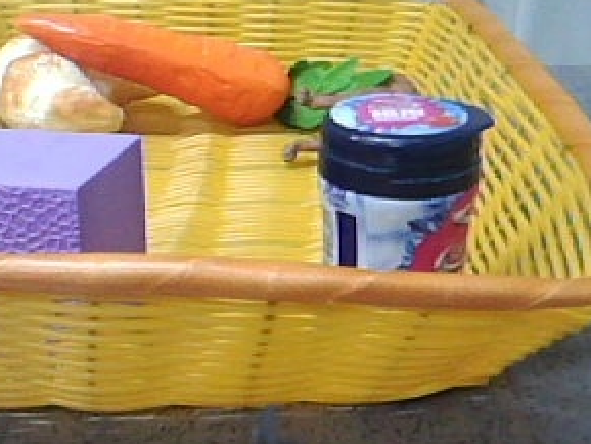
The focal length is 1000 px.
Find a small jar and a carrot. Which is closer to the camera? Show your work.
Small jar: pixel (401, 154), depth ≈ 27.7 cm
Carrot: pixel (223, 76), depth ≈ 51.2 cm
Comparison: 27.7 < 51.2
Answer: small jar
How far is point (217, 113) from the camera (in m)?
0.524
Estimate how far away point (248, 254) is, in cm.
40.4
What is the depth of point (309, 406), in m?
0.309
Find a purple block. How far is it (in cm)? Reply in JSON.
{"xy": [1, 189], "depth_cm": 28.9}
